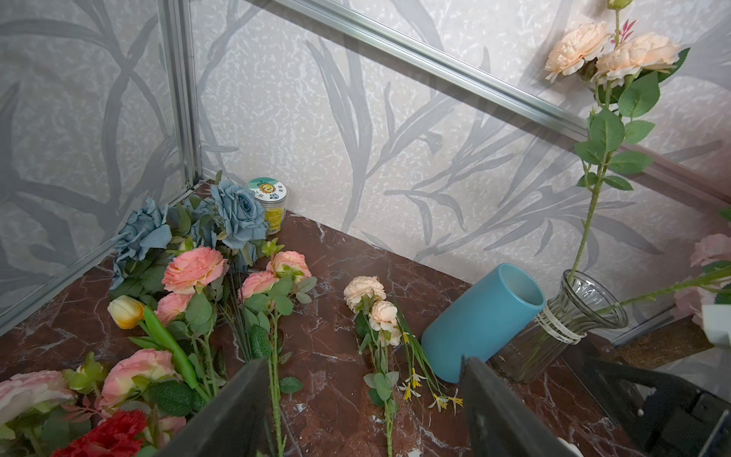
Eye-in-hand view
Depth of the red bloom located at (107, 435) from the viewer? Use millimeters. 218 millimeters
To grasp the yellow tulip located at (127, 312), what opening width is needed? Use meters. 0.04 meters
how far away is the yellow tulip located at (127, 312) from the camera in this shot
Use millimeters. 332 millimeters
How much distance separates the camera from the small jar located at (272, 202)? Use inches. 20 inches
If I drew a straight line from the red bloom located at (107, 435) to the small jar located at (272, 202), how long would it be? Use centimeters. 36 centimeters
